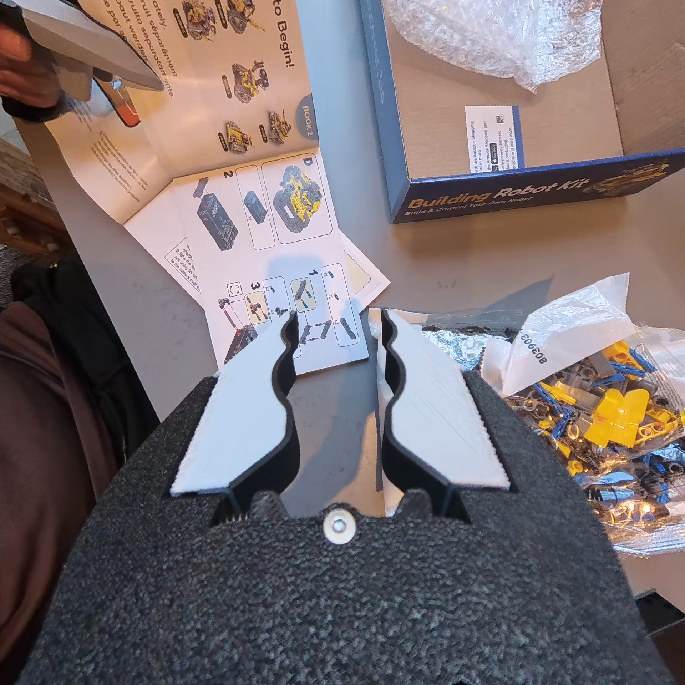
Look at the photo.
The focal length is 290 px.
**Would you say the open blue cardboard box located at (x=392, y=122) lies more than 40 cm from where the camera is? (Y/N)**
N

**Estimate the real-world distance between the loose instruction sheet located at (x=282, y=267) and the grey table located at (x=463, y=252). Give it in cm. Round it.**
~16 cm

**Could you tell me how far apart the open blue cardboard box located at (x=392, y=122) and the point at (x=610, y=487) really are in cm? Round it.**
~30 cm

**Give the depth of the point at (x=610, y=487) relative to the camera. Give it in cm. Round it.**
~20 cm

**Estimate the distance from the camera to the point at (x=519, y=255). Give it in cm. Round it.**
~26 cm

